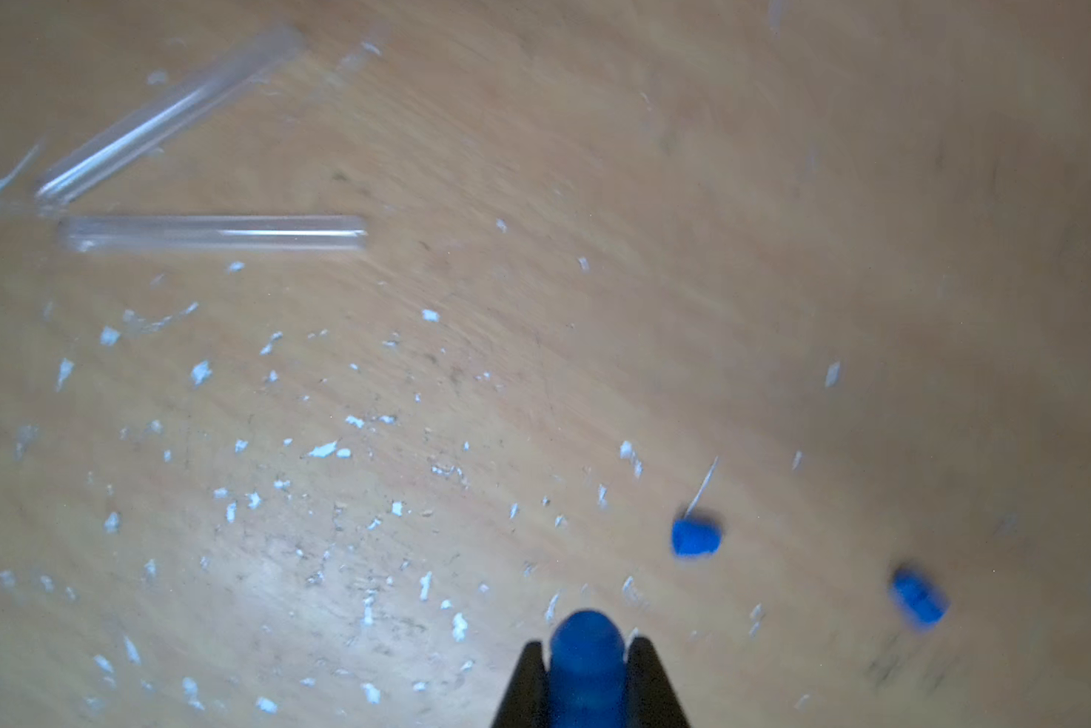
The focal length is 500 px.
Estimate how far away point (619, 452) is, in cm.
24.9
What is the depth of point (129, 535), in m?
0.242
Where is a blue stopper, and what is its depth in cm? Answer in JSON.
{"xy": [588, 692], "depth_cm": 8.1}
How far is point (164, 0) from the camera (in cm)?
26.7
